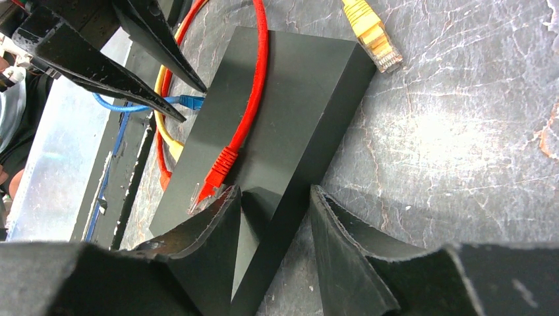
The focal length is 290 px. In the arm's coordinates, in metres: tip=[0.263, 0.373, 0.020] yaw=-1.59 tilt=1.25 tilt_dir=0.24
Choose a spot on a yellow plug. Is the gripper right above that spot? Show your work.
Yellow plug: at (367, 26)
Spot straight below the gripper: (275, 191)
Gap right in the picture ≈ 0.056 m
Gap up in the picture ≈ 0.078 m
Picture right, in the arm's axes = (cos(yaw), sin(yaw)) = (cos(-1.59), sin(-1.59)) = (-0.019, -1.000)
Picture up, in the arm's axes = (-sin(yaw), cos(yaw)) = (1.000, -0.019)
Move = gap right * picture right + gap up * picture up = 0.056 * (-0.019, -1.000) + 0.078 * (1.000, -0.019) = (0.077, -0.057) m
New position = tip + move = (0.263, 0.373) + (0.077, -0.057) = (0.340, 0.316) m
Length of the move = sqrt(0.077^2 + (-0.057)^2) = 0.096 m
Lined up (within 0.02 m)? 0.096 >= 0.02, so no
